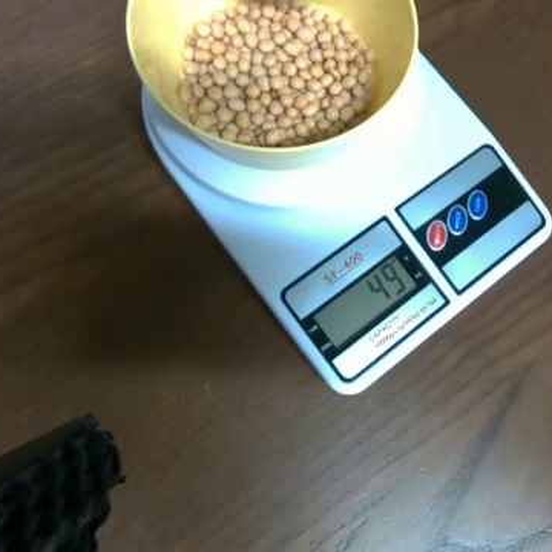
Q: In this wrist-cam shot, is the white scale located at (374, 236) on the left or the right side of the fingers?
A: right
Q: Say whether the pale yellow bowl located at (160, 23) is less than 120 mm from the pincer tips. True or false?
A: false
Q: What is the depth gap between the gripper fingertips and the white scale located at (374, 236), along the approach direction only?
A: around 16.3 cm
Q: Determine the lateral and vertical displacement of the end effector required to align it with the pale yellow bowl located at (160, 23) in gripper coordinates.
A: 8.1 cm to the left; 7.7 cm up
